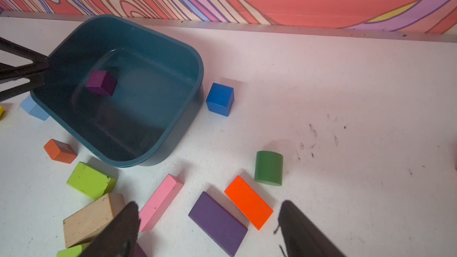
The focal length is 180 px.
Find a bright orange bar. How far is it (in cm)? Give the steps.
Pixel: (249, 202)
Edge pixels: (240, 210), (257, 194)
Apparent span = √((257 - 240)² + (210 - 194)²) = 23 px
True span ≈ 2.5 cm
Depth = focal length · true span / apparent span = 180 · 2.5 / 23 = 19.6 cm
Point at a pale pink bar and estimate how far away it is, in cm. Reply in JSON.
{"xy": [160, 202], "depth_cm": 21.0}
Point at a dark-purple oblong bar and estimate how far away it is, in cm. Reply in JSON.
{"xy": [217, 223], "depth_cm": 20.5}
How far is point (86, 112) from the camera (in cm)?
31.1
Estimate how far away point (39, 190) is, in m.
0.27
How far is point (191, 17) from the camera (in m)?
0.39
